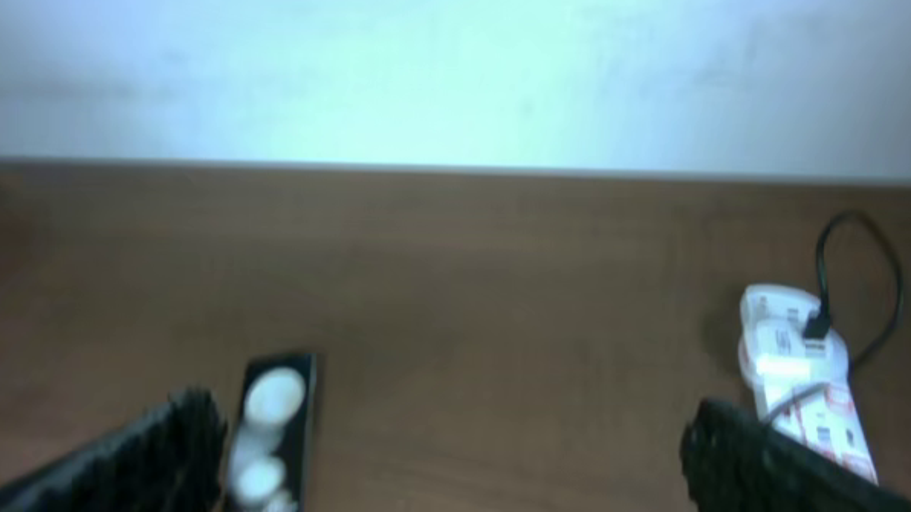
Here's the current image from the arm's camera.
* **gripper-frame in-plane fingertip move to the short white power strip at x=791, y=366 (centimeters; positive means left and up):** (-25.1, -17.4)
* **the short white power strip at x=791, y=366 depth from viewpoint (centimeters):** 37.3
